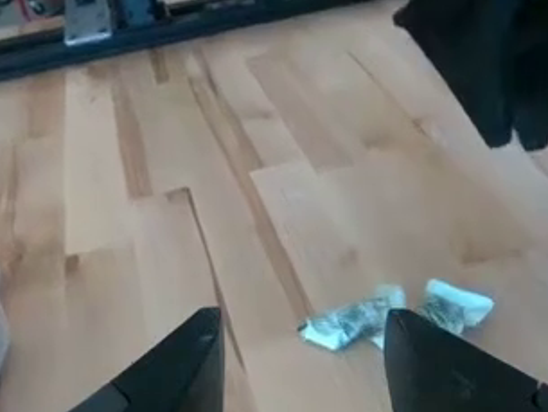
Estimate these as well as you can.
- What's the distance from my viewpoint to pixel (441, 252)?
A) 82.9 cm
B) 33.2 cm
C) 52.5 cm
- B
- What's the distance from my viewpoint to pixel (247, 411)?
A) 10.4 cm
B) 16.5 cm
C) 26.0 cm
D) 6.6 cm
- C
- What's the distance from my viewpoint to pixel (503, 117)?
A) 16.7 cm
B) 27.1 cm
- B
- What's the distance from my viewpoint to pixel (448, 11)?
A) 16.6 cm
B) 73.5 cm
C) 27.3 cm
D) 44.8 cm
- C
